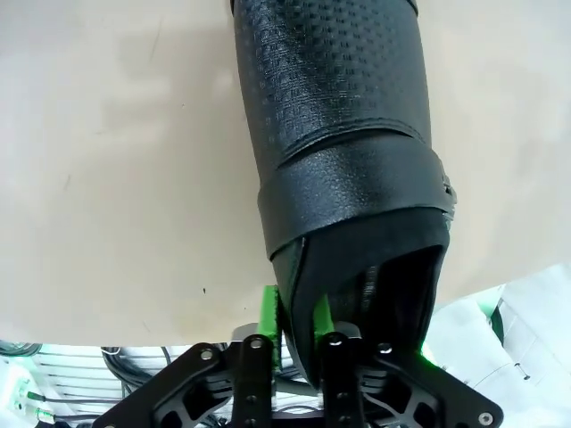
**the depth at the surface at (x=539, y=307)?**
126.6 cm.

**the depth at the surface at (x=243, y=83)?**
11.2 cm.

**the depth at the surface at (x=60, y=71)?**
12.1 cm.

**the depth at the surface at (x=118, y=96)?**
13.5 cm.

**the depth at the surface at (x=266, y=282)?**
20.0 cm.

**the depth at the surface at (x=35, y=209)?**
14.9 cm.

